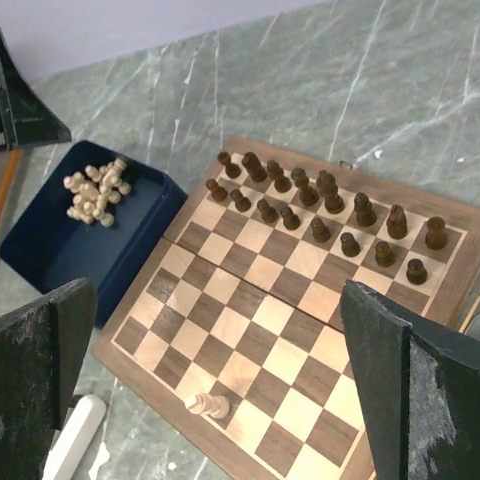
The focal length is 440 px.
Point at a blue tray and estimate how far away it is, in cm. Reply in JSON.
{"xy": [56, 250], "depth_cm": 57.1}
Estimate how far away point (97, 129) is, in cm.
65.1
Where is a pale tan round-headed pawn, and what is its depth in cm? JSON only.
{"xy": [203, 404], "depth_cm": 33.1}
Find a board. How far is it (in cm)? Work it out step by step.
Position in the image: (224, 327)
Opposite edges: (208, 455), (360, 172)
Span in pixels = sqrt((360 - 208)^2 + (455 - 172)^2) = 321 px
Physical span: about 28.6 cm
Distance from the camera = focal length * physical span / span in pixels = 440 * 28.6 / 321 = 39.2 cm
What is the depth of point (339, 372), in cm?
34.3
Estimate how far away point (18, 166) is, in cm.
69.6
